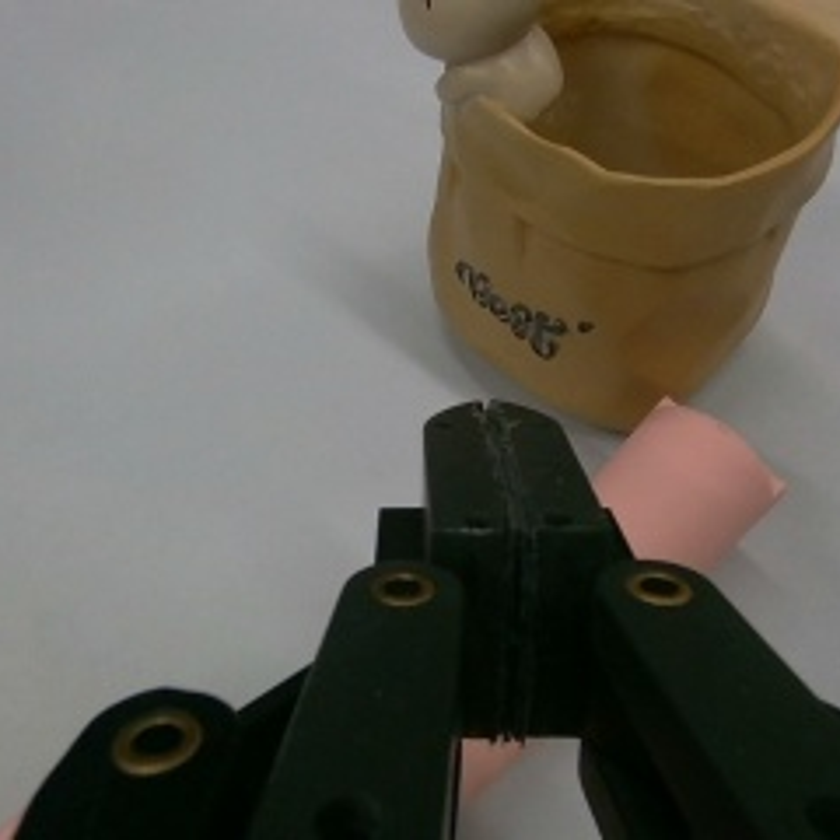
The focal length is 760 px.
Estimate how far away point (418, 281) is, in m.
0.224
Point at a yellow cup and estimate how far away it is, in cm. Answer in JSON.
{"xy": [635, 229], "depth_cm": 13.5}
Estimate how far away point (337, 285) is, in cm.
22.6
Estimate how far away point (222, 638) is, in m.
0.167
